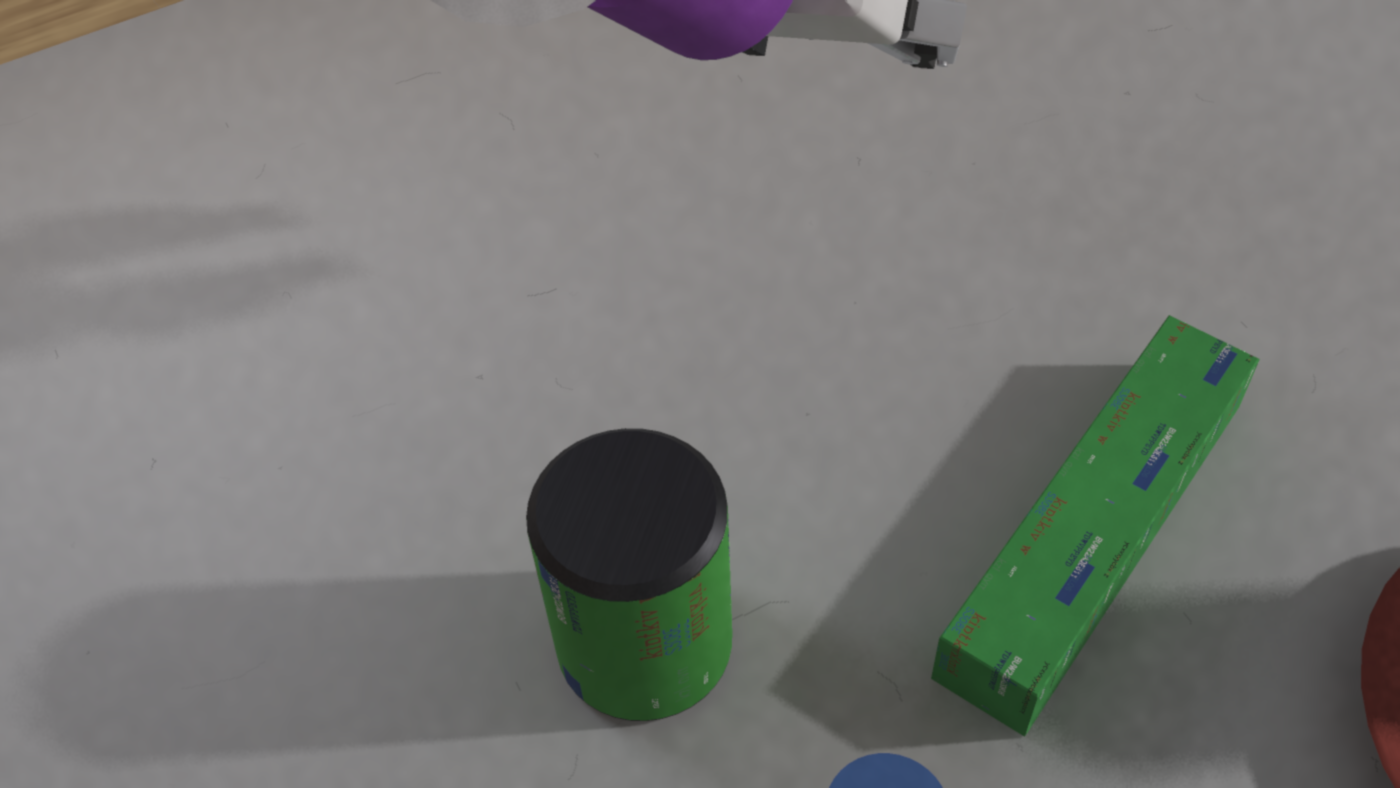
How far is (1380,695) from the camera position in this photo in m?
0.604

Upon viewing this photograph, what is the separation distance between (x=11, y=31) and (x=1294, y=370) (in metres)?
0.708

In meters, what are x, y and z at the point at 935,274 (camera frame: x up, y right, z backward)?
(0.059, 0.117, -0.766)

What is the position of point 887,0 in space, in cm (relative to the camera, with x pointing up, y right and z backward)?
(14.5, 6.9, -56.8)

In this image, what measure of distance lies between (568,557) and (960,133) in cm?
38.4

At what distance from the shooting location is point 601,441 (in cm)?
58.0

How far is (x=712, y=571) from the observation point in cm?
56.1

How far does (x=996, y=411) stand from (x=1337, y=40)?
1.076 ft

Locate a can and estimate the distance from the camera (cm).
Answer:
(634,571), 54.6 cm

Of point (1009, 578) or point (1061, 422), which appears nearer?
point (1009, 578)

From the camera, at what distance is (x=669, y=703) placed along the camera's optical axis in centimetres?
61.7

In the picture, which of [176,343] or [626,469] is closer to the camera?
[626,469]

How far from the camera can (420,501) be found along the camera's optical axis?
69.7 cm

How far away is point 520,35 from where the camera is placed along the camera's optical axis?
880 millimetres

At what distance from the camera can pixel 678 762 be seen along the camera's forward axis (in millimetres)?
620

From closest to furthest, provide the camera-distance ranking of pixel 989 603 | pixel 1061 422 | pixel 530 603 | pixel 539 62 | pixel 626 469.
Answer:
pixel 626 469
pixel 989 603
pixel 530 603
pixel 1061 422
pixel 539 62

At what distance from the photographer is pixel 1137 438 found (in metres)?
0.658

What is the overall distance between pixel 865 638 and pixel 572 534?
15.7cm
